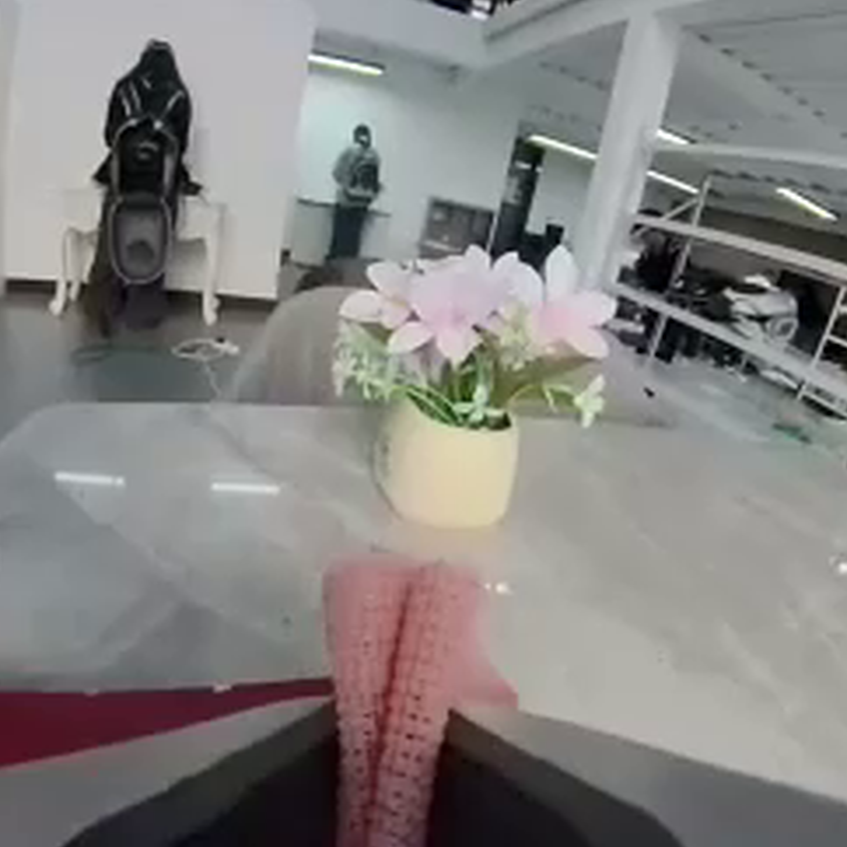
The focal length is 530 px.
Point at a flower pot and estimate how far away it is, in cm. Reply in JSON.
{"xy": [442, 474], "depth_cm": 36.9}
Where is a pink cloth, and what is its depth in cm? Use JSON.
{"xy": [397, 617], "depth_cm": 9.4}
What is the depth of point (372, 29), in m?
3.85
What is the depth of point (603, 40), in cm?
303.8
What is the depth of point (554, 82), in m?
4.52
